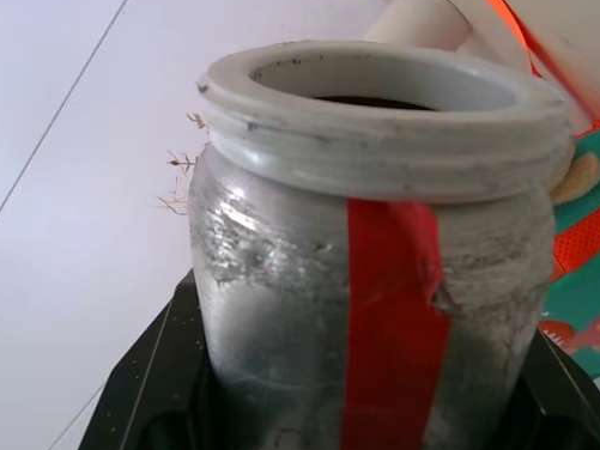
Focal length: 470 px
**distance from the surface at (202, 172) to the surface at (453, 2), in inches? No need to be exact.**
11 in

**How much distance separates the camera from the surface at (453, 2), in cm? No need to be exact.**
29 cm

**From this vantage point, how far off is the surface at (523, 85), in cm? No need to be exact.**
6 cm

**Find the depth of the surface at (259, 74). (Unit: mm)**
65 mm

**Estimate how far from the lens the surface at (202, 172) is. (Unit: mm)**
61 mm

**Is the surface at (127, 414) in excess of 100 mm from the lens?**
nope

